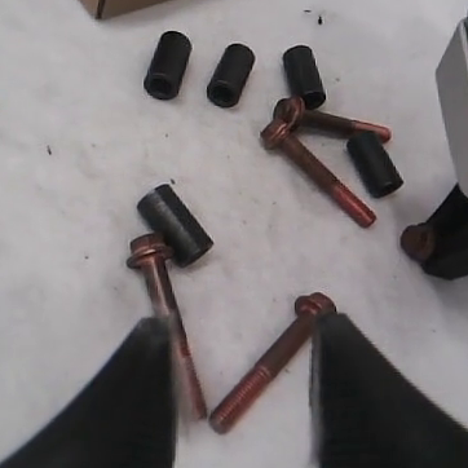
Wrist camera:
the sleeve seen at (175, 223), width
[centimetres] 1.6 cm.
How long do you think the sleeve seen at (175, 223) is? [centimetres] 3.5 cm.
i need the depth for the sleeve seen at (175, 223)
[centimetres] 26.6 cm.
